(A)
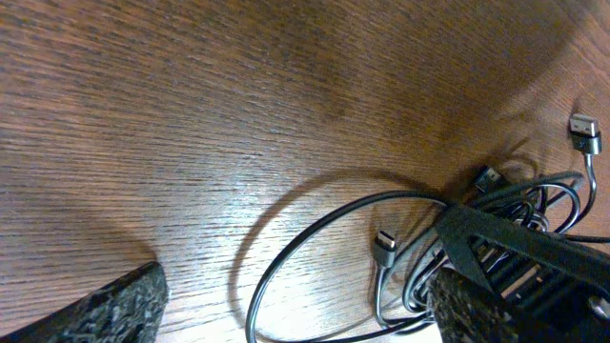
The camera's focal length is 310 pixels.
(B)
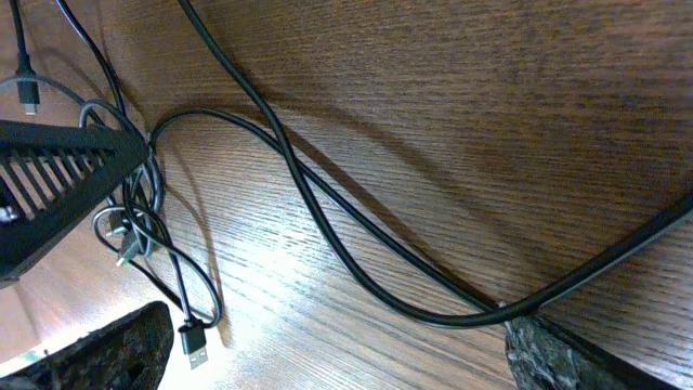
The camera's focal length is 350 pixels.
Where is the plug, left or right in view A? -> Right.
